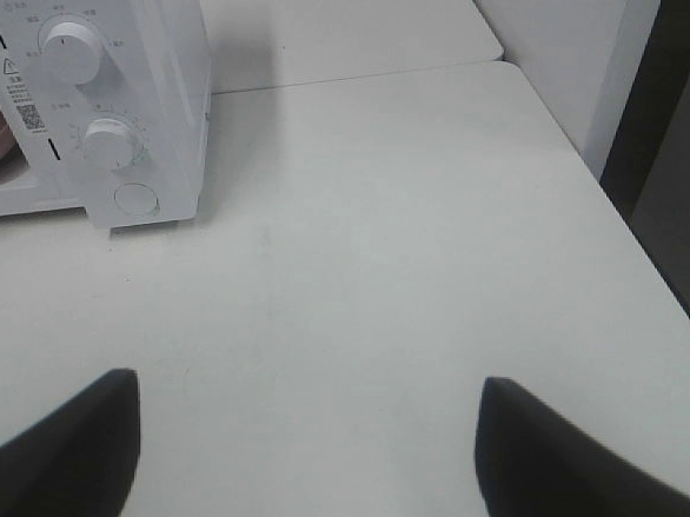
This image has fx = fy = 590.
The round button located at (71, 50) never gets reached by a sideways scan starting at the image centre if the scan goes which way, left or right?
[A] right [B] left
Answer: A
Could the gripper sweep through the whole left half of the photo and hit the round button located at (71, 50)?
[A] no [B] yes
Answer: B
